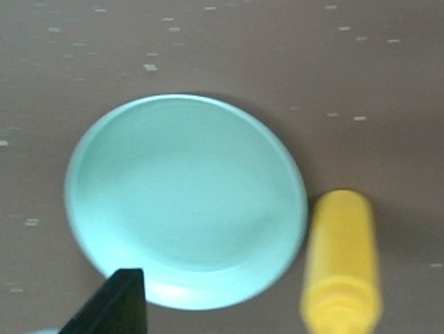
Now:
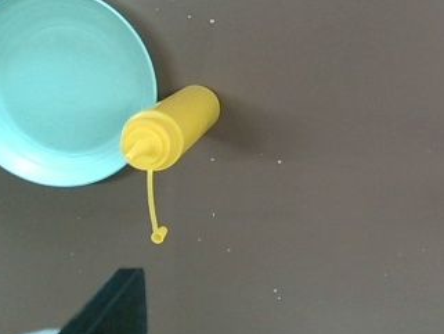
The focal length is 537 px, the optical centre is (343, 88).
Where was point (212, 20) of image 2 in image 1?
[359, 117]
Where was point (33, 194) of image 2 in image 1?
[160, 308]
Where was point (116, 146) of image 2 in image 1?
[254, 259]
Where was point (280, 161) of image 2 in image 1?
[436, 264]
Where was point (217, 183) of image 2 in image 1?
hidden
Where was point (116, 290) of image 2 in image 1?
on the gripper
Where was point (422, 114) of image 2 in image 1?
out of view
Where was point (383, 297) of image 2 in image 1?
out of view
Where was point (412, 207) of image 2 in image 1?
out of view
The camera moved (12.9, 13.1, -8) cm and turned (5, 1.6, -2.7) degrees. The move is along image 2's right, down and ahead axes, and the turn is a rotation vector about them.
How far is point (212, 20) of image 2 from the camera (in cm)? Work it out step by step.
Same point in image 1: (359, 117)
Lens distortion: small
Corrected for the turn = (359, 117) rotated by (-5, -1.6, 2.7) degrees = (342, 165)
Parallax in y = 165 - 20 = 145 px
Pixels from centre = 165 - 88 = 77 px
Depth = (focal length * move down - pixels from centre * move ahead) / parallax = (537 * 13.1 - 77 * (-8)) / 145 = (7034.7 - (-616)) / 145 = 7650.7 / 145 = 52.8 cm
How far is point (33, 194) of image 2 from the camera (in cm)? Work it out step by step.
Same point in image 1: (160, 308)
Lens distortion: small
Corrected for the turn = (160, 308) rotated by (-5, -1.6, 2.7) degrees = (123, 358)
Parallax in y = 358 - 194 = 164 px
Pixels from centre = 358 - 88 = 270 px
Depth = (focal length * move down - pixels from centre * move ahead) / parallax = (537 * 13.1 - 270 * (-8)) / 164 = (7034.7 - (-2160)) / 164 = 9194.7 / 164 = 56.1 cm
